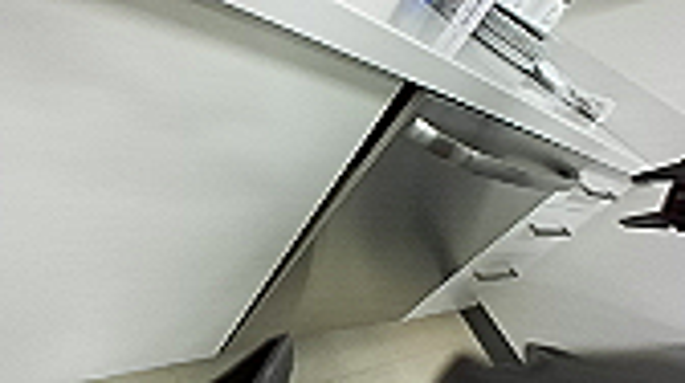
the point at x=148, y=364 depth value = 755 mm.
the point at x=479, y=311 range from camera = 1535 mm.
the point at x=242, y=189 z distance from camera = 486 mm.
